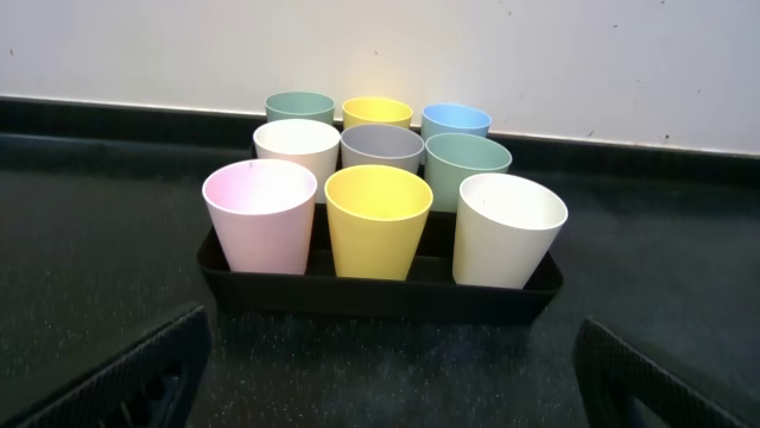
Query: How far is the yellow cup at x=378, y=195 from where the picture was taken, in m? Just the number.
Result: 0.325
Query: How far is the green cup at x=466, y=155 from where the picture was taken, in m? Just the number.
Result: 0.406
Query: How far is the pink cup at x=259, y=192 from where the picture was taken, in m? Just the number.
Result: 0.305
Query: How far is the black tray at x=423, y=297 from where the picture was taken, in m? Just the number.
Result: 0.279
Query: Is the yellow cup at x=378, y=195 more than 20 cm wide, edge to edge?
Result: no
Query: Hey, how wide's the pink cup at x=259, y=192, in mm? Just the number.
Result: 68
